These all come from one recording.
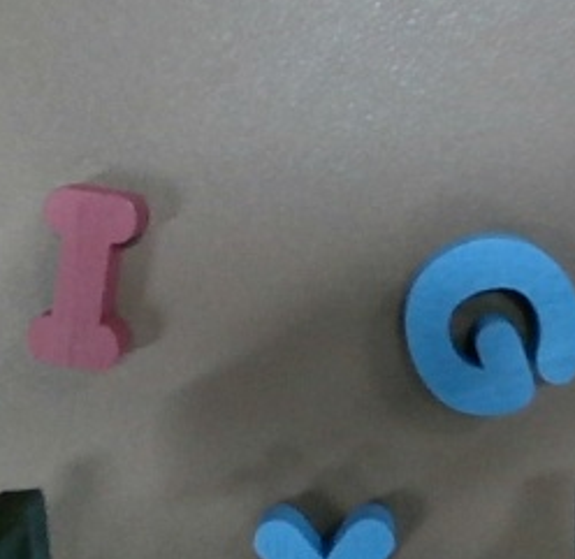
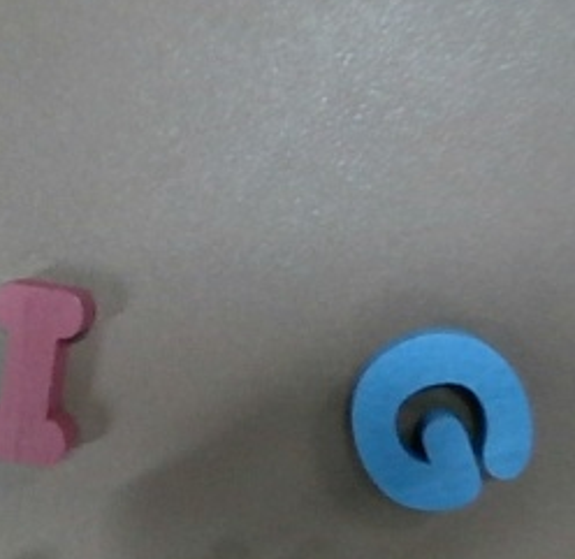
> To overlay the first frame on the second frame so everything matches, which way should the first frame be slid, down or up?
down
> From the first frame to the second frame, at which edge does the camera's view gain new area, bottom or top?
top
